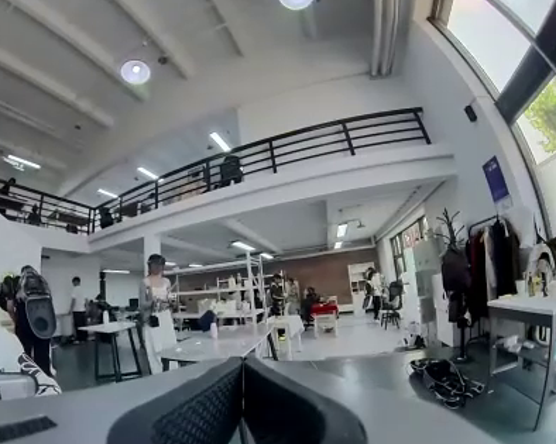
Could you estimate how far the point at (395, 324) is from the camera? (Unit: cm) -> 477.1 cm
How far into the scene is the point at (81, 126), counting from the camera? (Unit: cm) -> 449.0 cm
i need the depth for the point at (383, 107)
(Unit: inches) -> 137.1 in
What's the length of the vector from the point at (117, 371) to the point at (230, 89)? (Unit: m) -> 5.441 m
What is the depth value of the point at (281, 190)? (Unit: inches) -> 125.2 in
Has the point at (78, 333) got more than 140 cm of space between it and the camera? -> yes
